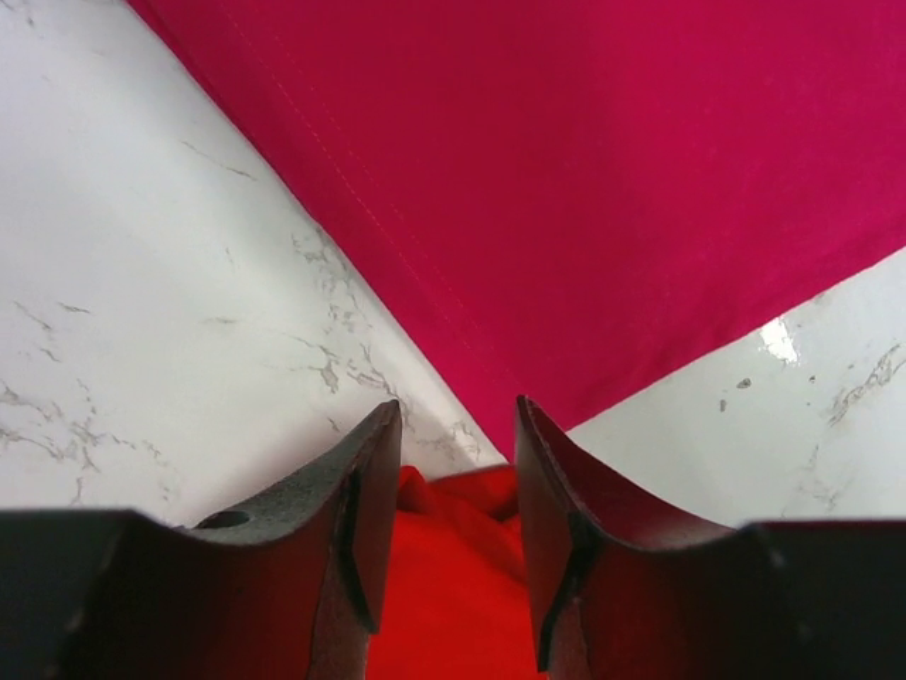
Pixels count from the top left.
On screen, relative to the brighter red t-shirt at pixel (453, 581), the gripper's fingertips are higher.
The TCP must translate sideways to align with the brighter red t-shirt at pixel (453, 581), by 0.1 cm to the left.
